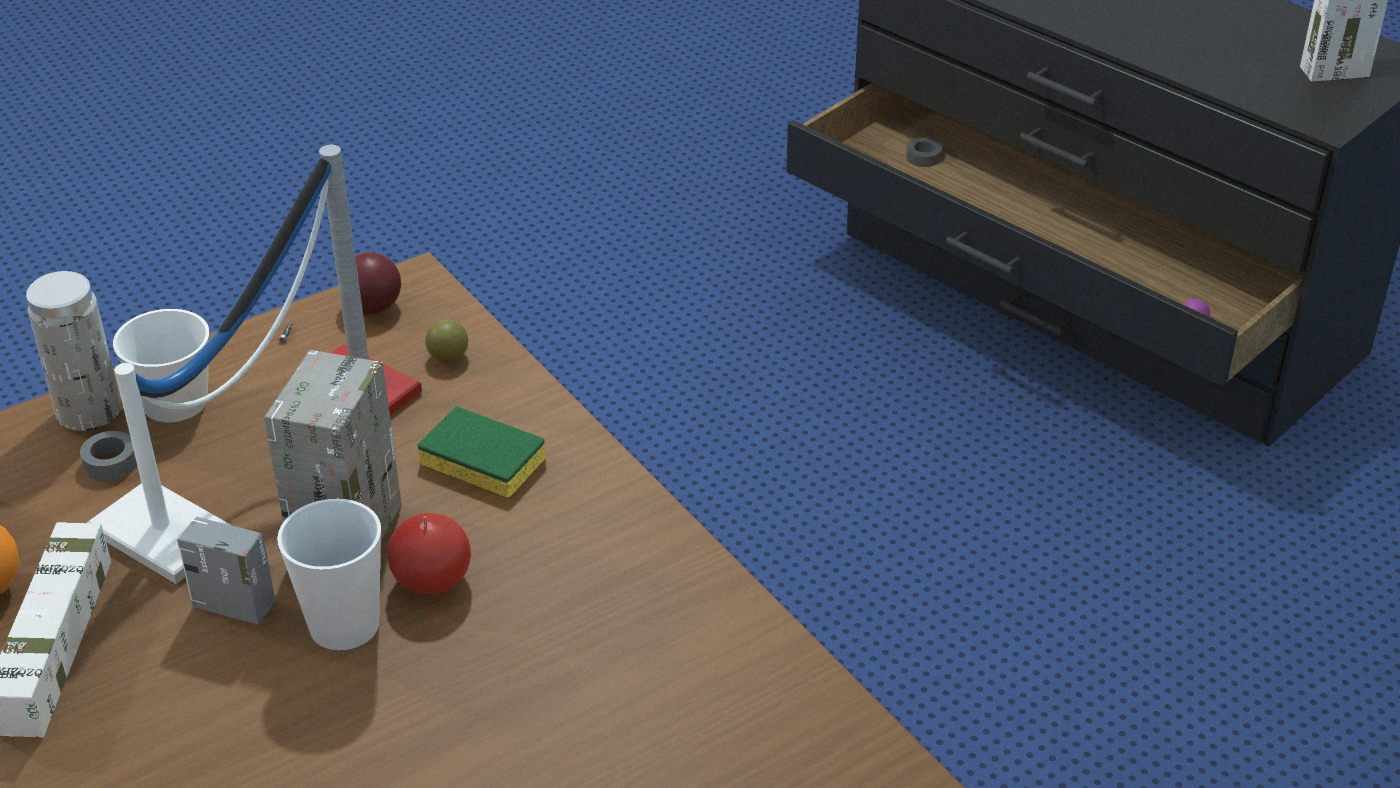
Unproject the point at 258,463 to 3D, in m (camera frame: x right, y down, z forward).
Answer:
(-0.417, 0.066, 1.889)

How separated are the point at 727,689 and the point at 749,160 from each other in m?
1.957

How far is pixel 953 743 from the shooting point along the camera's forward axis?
8.144ft

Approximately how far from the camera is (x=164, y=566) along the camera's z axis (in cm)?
176.1

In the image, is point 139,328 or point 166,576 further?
point 139,328

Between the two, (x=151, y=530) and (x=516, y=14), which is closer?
(x=151, y=530)

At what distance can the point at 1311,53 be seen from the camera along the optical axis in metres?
2.710

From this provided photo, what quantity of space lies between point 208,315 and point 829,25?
4.550 feet

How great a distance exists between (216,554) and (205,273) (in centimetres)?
165.0

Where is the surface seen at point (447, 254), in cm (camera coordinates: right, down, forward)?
(-41.6, -23.0, 329.2)

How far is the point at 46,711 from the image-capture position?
1632 mm

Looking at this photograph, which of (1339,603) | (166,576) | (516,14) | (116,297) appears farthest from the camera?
(516,14)

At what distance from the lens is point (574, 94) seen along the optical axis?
3.684m

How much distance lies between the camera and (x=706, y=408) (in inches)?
117.51

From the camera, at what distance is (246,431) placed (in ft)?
6.315

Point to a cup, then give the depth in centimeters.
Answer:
(337, 589), 164.5 centimeters

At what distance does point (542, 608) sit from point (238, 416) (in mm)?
406

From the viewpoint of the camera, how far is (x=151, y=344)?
1.952 m
